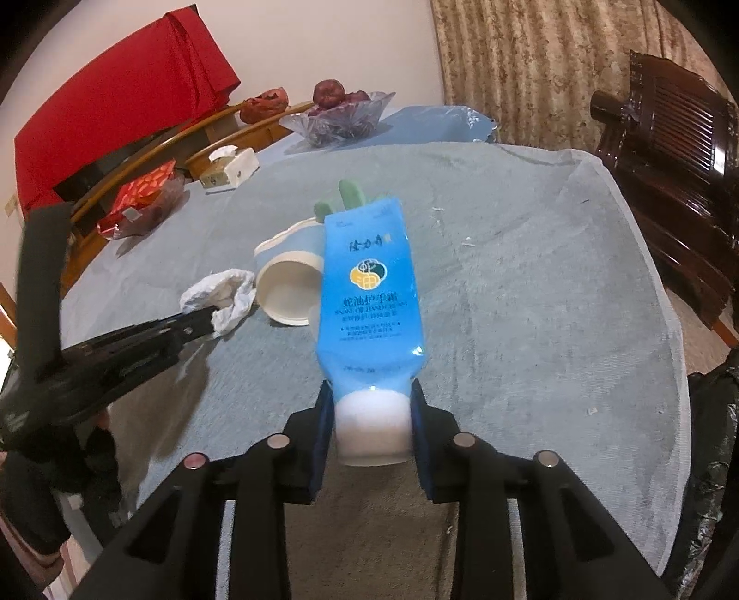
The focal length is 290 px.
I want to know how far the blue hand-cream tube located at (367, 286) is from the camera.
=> Roughly 13.1 centimeters.
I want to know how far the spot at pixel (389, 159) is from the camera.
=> Roughly 33.7 centimeters.
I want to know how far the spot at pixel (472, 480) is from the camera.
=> Roughly 6.0 centimeters.
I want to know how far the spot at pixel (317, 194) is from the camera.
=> Roughly 33.1 centimeters.
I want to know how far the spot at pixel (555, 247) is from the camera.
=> Roughly 18.2 centimeters.
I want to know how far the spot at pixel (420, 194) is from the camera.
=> Roughly 27.0 centimeters.
